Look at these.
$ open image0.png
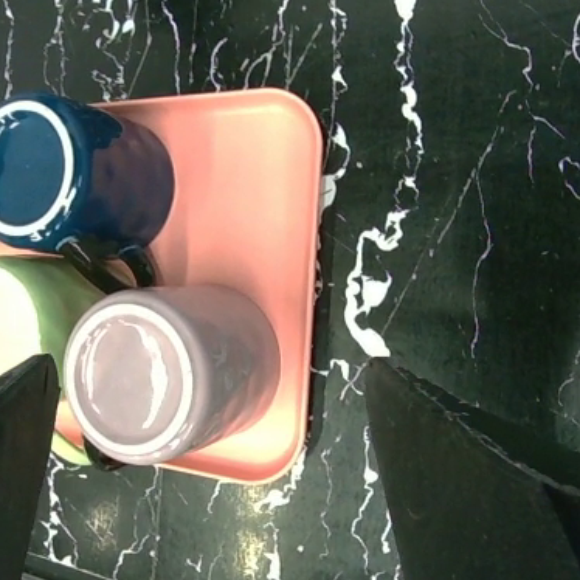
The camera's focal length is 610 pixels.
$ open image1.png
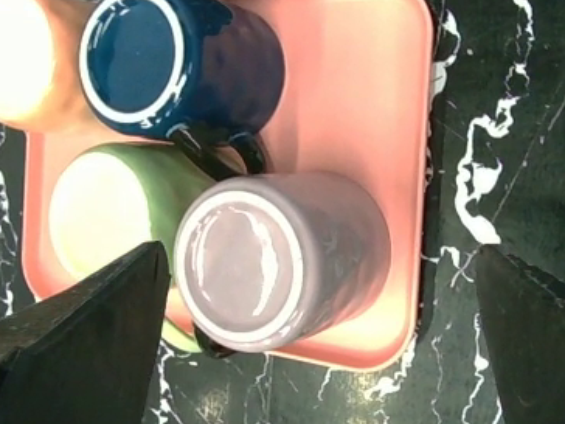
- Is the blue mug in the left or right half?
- Left.
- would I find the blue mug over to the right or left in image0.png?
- Left.
